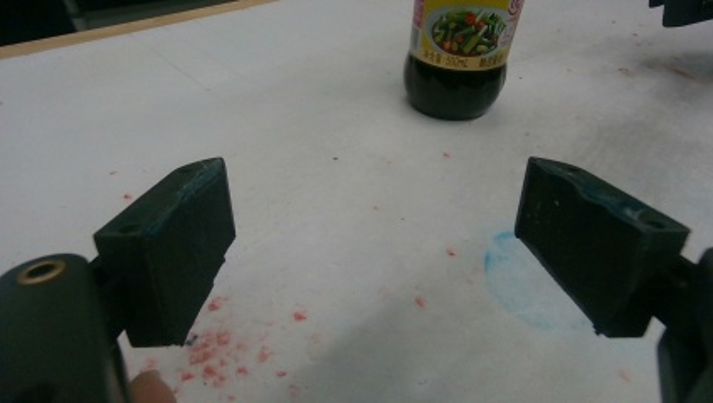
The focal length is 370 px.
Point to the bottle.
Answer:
[458,57]

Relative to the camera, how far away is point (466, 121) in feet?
0.978
